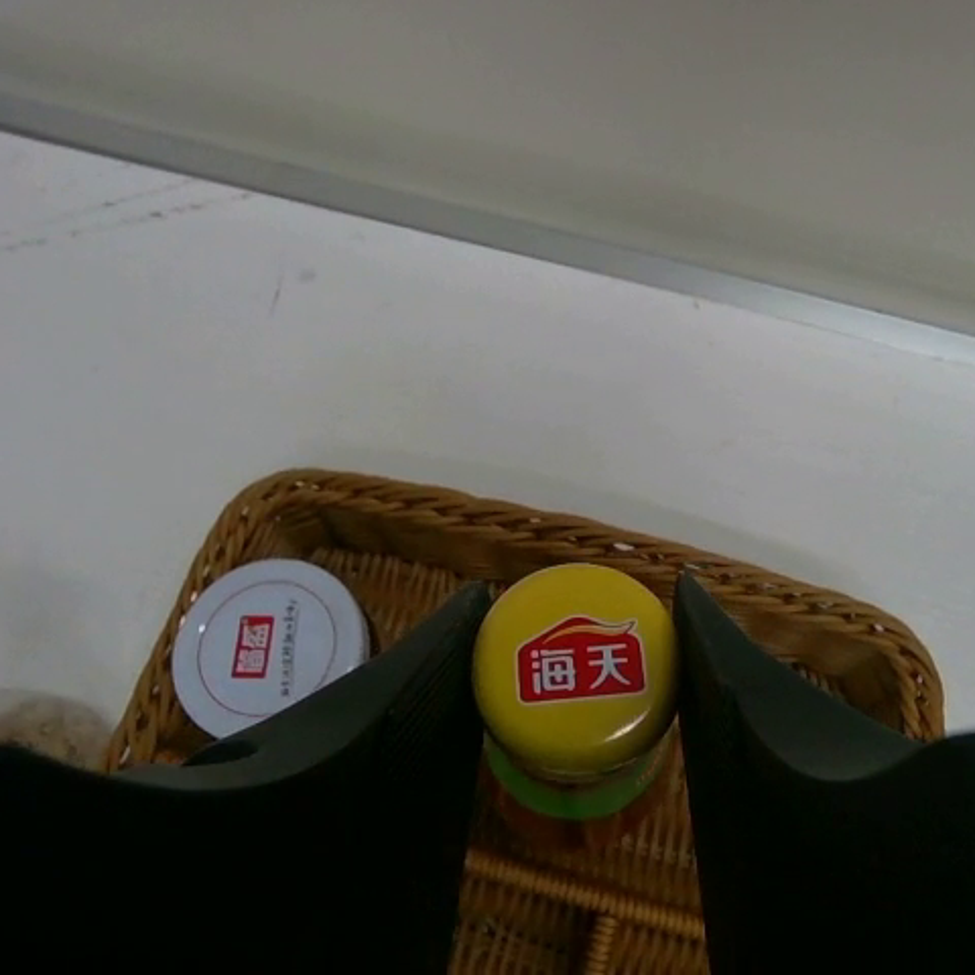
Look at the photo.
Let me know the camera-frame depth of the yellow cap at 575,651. 12.1 cm
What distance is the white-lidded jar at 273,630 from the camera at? 26.2 cm
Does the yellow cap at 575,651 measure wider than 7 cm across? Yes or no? no
